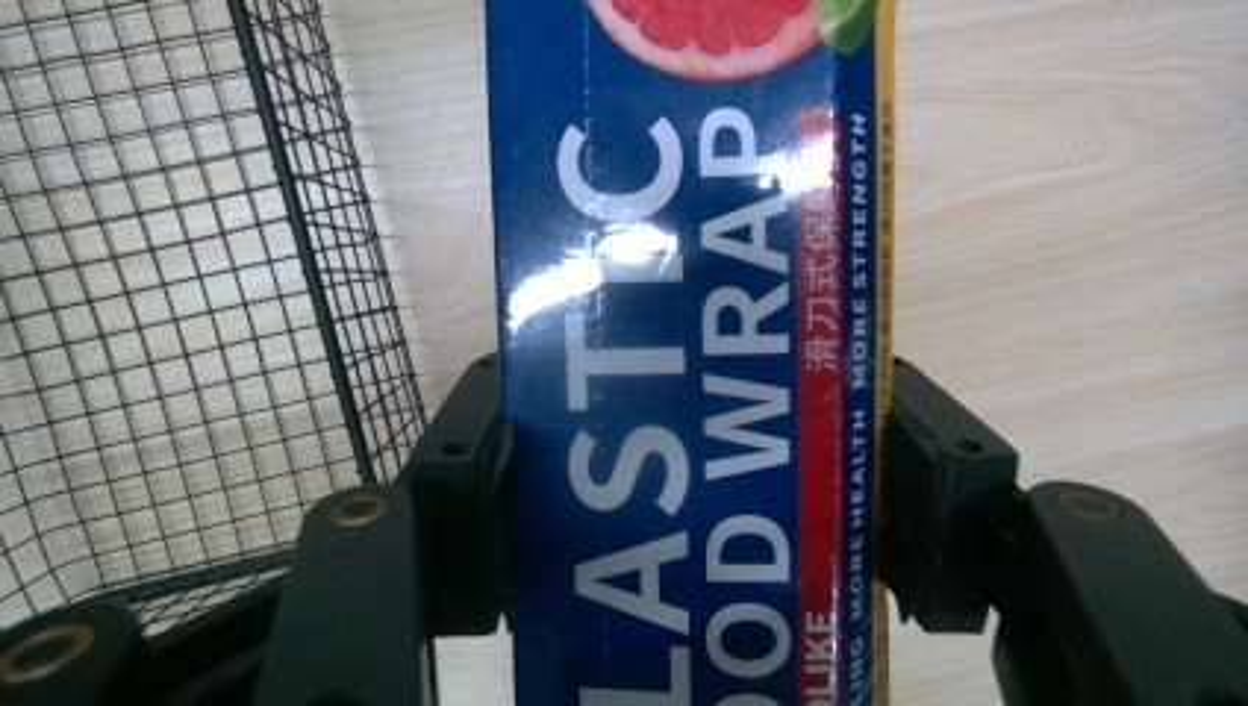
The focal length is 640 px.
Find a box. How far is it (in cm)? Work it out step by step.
Location: (690, 116)
Edge pixels: (501, 353), (890, 353)
Apparent span = 890 - 501 = 389 px
True span ~ 4.9 cm
Distance = focal length * true span / apparent span = 640 * 4.9 / 389 = 8.1 cm
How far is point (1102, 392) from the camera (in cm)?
26.9
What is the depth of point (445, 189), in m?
0.231
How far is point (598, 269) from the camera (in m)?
0.078
